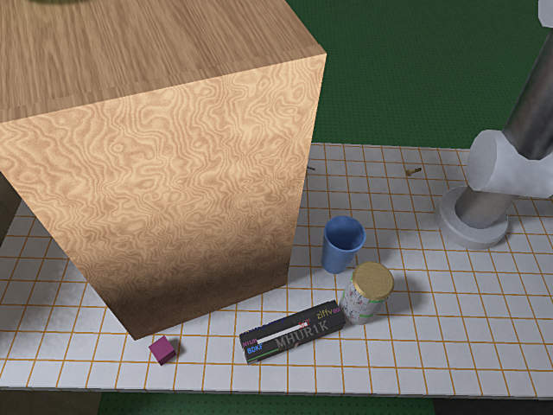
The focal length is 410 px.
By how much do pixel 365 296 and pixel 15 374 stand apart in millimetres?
560

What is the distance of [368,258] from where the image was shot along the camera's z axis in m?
0.786

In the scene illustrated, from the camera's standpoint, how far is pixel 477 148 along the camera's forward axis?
71.5 cm

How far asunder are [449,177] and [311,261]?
391 millimetres

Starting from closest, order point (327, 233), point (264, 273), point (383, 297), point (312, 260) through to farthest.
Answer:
1. point (383, 297)
2. point (264, 273)
3. point (327, 233)
4. point (312, 260)

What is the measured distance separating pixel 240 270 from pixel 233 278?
2.5 cm

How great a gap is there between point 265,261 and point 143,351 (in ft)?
0.835

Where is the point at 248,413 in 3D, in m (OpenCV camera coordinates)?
(-0.098, 0.716, 1.411)

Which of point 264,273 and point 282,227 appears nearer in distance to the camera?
point 282,227

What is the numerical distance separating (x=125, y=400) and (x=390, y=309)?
1113mm

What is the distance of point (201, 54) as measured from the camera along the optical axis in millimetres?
338

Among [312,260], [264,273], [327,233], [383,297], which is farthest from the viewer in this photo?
[312,260]

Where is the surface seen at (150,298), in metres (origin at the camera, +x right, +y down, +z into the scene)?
(-0.179, 0.130, 0.578)

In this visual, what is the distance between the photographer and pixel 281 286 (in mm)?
742

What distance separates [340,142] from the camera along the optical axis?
217.3 cm

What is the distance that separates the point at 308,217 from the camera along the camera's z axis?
0.833 m

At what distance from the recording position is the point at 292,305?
2.376ft

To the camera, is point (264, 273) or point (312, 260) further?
point (312, 260)

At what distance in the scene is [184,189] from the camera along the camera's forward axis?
416 millimetres

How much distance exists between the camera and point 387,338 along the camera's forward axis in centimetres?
70.0

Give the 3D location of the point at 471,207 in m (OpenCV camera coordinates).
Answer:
(0.368, 0.001, 0.768)

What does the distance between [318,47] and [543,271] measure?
0.705 m

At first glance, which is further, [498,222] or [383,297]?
[498,222]
